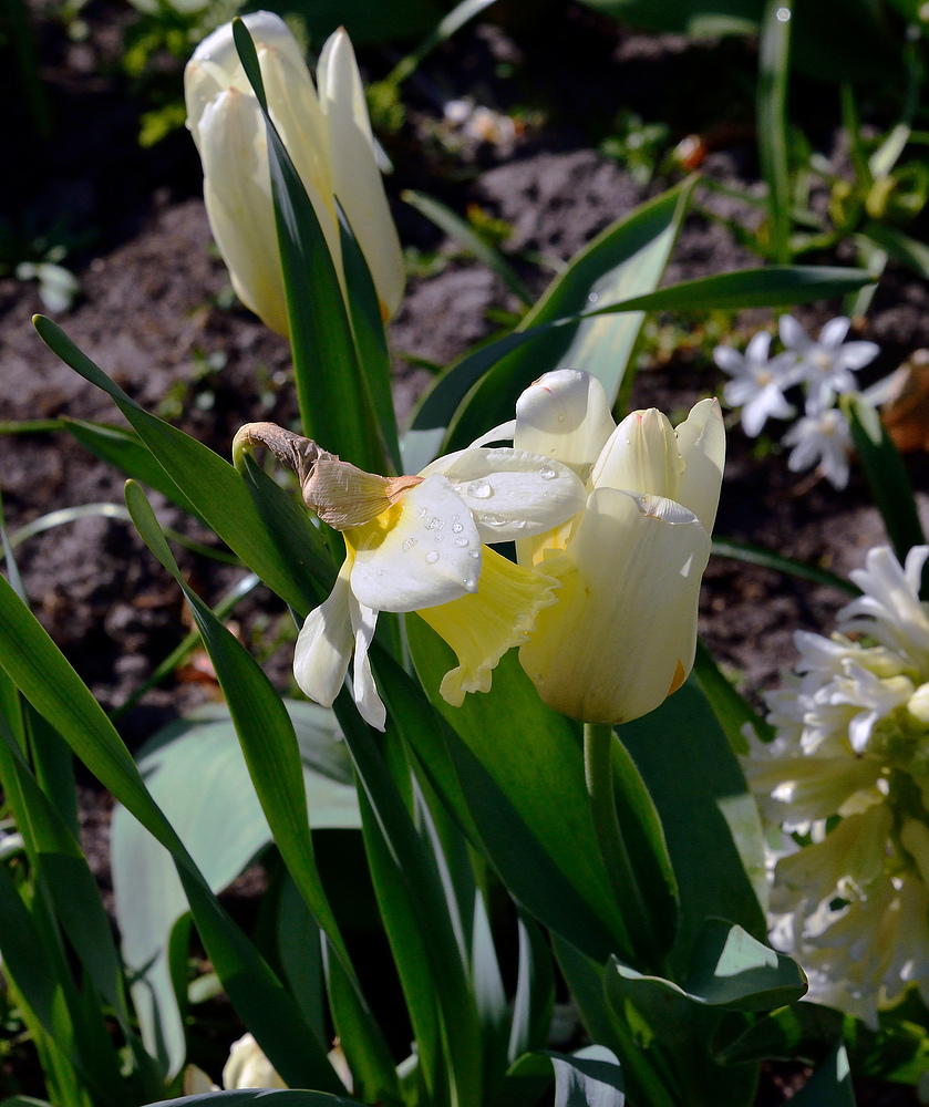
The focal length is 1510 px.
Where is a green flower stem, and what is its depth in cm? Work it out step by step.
Pixel: (615, 840)
Opposite edges: (588, 723), (646, 969)
Size in the image = √((646 - 588)² + (969 - 723)²) = 253 px
Actual size ≈ 4.6 cm
Distance = focal length · actual size / size in the image = 1510 · 4.6 / 253 = 27.5 cm
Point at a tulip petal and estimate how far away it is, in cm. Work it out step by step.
Pixel: (359, 169)
Opposite edges: (328, 39), (394, 313)
Size in the image = √((394 - 328)² + (313 - 39)²) = 282 px
Actual size ≈ 5.9 cm
Distance = focal length · actual size / size in the image = 1510 · 5.9 / 282 = 31.6 cm
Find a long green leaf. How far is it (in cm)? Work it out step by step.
Pixel: (312, 306)
Opposite edges: (239, 20), (365, 468)
Size in the image = √((365 - 239)² + (468 - 20)²) = 465 px
Actual size ≈ 9.6 cm
Distance = focal length · actual size / size in the image = 1510 · 9.6 / 465 = 31.2 cm
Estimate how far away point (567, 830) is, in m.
0.30
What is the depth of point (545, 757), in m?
0.30
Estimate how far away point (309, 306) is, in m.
0.31
